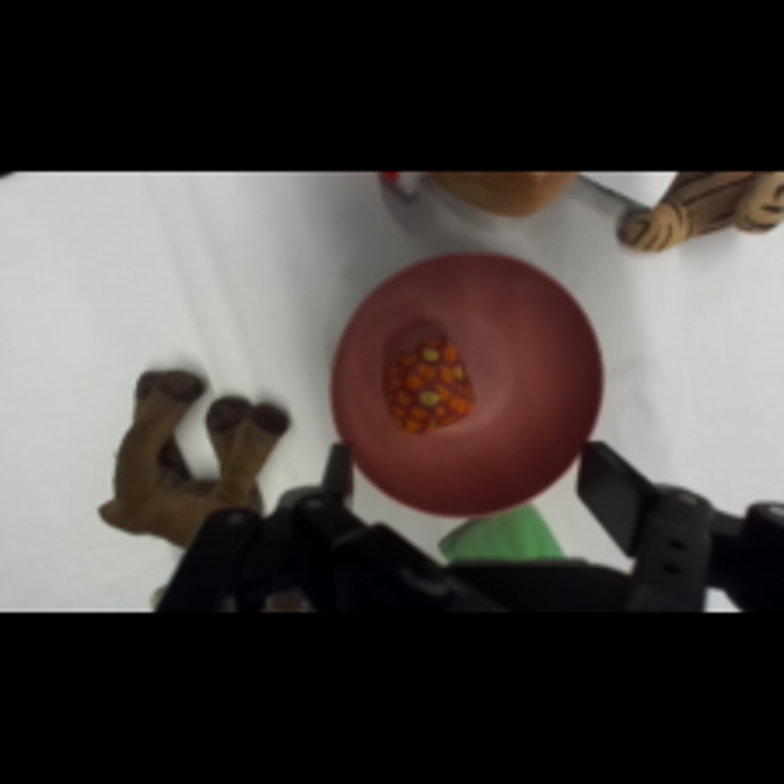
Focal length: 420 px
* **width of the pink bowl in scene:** 0.18 meters
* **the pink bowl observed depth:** 0.31 meters
